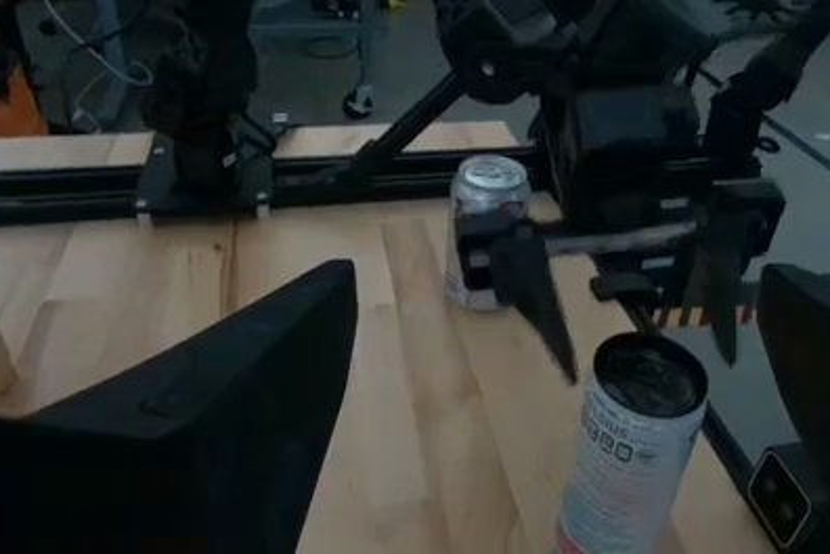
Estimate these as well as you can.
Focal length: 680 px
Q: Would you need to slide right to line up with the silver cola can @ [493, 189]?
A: No
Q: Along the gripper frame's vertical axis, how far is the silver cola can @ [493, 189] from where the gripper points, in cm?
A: It's 12.9 cm down.
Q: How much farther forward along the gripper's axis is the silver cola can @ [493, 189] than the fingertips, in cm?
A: Looks like 39.6 cm.
